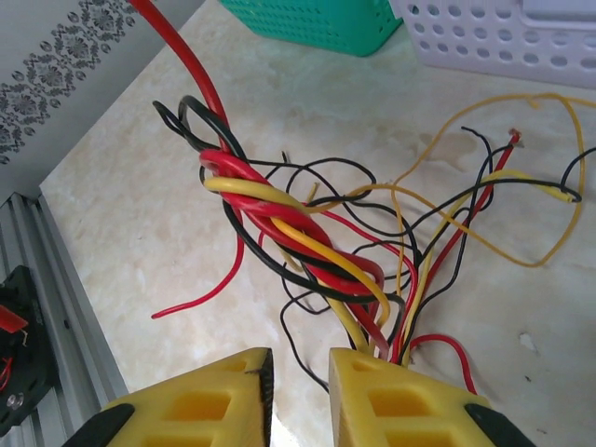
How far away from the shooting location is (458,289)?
0.646 ft

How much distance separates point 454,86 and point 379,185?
0.09 meters

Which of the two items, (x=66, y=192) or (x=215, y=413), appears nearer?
(x=215, y=413)

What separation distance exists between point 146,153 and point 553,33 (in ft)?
1.31

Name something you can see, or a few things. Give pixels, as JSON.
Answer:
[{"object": "thin black wire", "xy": [291, 340]}]

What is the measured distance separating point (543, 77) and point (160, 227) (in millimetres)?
325

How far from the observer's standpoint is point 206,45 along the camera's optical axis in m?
0.50

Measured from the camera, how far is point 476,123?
0.786ft

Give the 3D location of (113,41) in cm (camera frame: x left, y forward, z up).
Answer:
(30.0, 58.7, 30.1)

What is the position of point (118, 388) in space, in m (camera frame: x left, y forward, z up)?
(0.139, 0.281, -0.125)

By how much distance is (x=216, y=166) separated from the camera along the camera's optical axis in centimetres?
8.7

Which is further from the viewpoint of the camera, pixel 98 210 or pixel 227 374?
pixel 98 210

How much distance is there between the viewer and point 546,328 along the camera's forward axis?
17.0 cm

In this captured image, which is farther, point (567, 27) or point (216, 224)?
point (216, 224)

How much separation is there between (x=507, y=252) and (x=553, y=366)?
0.191ft

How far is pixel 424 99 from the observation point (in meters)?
0.27

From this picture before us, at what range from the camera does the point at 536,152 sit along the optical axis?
211 mm

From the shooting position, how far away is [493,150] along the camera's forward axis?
0.23 meters
